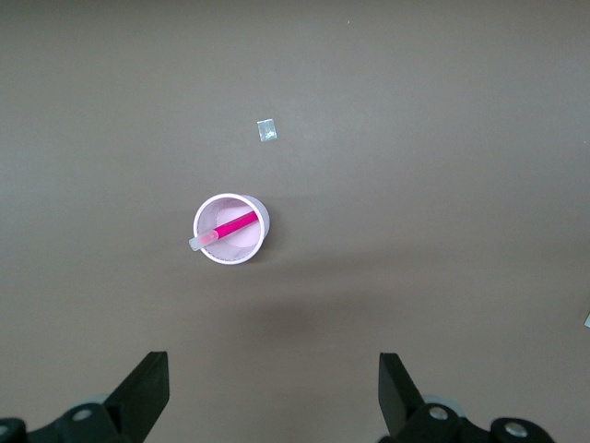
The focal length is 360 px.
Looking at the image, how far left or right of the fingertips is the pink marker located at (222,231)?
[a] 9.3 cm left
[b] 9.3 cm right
[a] 9.3 cm left
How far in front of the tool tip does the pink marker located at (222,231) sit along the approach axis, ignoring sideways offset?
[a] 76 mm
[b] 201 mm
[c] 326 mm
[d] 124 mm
[c] 326 mm
